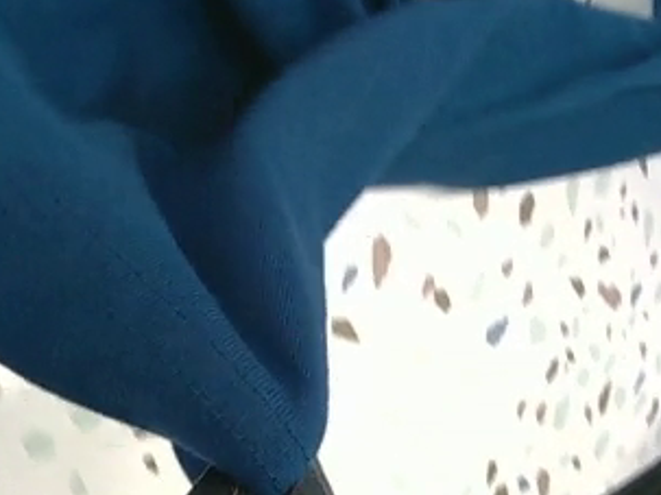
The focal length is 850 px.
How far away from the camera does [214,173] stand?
20.4 centimetres

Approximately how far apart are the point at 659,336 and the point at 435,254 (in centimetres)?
24.9

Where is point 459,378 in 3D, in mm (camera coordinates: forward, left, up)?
(382, -58, -59)

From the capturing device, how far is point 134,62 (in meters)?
0.241

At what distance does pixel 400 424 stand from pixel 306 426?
22.0 centimetres

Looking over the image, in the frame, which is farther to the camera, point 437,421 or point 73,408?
point 437,421

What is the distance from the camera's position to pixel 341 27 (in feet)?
0.855

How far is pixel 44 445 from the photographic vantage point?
23.5 cm

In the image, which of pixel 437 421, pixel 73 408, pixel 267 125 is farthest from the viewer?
pixel 437 421

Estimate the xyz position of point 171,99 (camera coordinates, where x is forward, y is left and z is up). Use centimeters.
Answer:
(24.8, 4.6, 4.2)

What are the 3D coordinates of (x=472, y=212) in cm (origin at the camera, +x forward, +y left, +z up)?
(37.9, -6.2, 1.5)

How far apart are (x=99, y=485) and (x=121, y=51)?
0.126 m

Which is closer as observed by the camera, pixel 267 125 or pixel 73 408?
pixel 267 125

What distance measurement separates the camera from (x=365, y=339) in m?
0.332

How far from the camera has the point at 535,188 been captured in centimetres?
41.4

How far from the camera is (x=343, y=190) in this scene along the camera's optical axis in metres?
0.227

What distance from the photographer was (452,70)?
0.825ft

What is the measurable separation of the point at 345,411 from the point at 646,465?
0.305 metres

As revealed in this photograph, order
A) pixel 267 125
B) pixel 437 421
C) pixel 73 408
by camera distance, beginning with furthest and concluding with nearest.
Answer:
pixel 437 421, pixel 73 408, pixel 267 125

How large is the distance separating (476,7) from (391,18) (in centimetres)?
3.0

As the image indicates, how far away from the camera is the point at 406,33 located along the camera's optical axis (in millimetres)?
242

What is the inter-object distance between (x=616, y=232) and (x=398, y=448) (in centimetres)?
20.6
